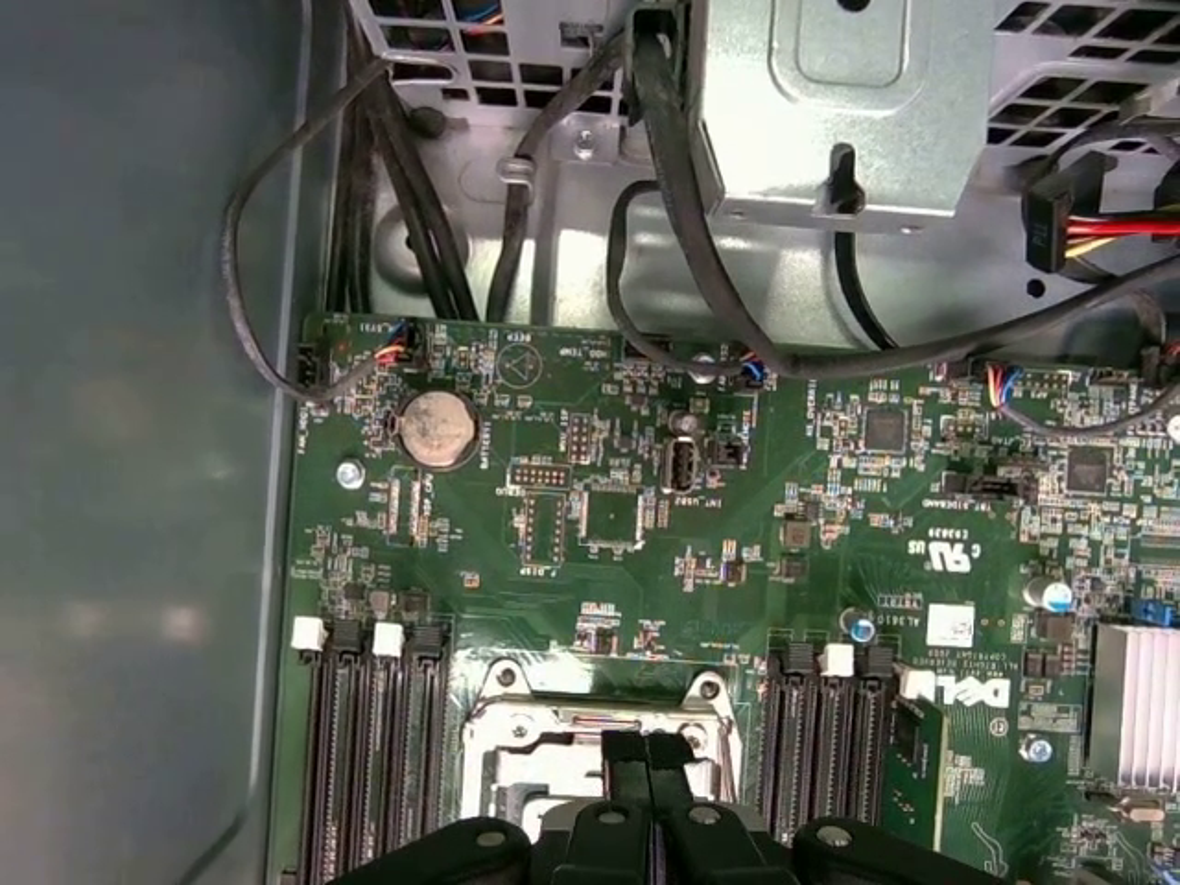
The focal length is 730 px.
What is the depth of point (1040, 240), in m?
0.170
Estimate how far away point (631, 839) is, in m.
0.097
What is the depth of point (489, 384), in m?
0.201
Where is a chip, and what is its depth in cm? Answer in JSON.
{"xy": [1088, 465], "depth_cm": 20.2}
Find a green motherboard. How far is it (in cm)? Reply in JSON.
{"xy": [871, 589], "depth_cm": 20.2}
